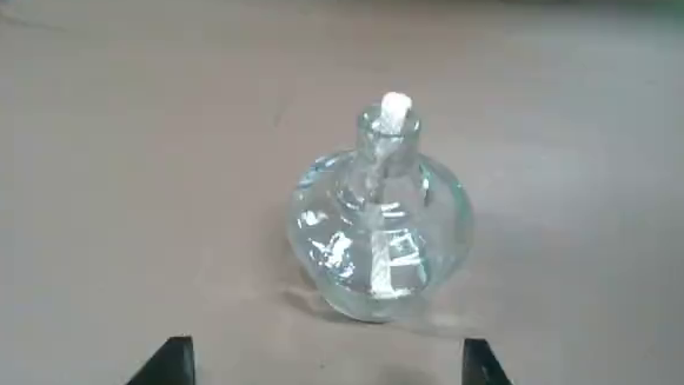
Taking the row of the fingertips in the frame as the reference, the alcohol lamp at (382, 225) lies above it.
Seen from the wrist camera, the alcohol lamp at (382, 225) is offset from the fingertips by 0.7 inches right.
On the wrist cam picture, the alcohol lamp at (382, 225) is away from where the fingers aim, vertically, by 1.4 inches up.
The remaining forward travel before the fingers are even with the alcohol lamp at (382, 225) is 1.4 inches.
